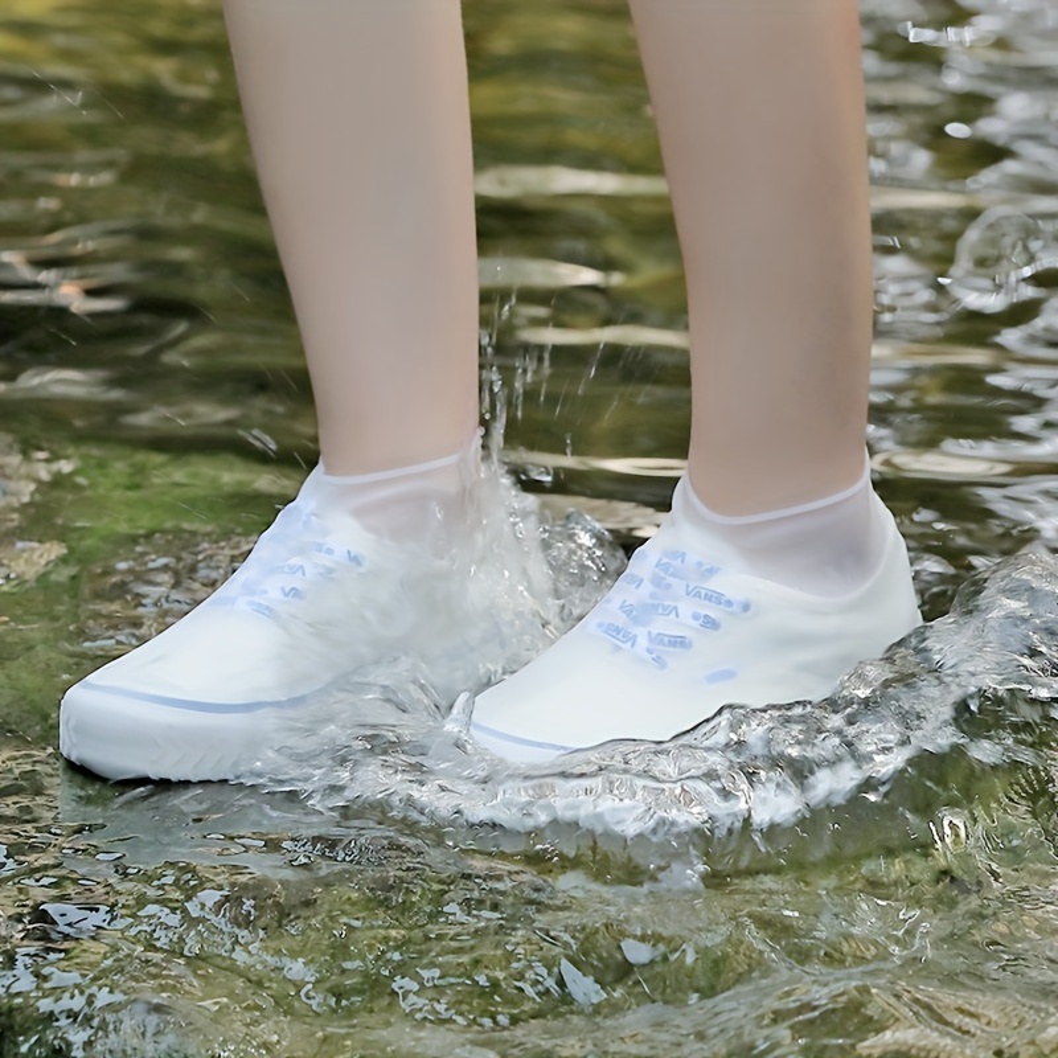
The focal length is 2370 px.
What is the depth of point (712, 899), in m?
0.982
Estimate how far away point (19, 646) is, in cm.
124.1
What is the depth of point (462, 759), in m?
1.084
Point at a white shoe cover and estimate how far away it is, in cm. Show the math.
Pixel: (692, 644)
Edge pixels: (474, 716), (910, 577)
Size in pixels = √((910 - 474)² + (716 - 577)²) = 458 px
Actual size ≈ 21.5 cm
Depth = focal length · actual size / size in pixels = 2370 · 21.5 / 458 = 111.3 cm
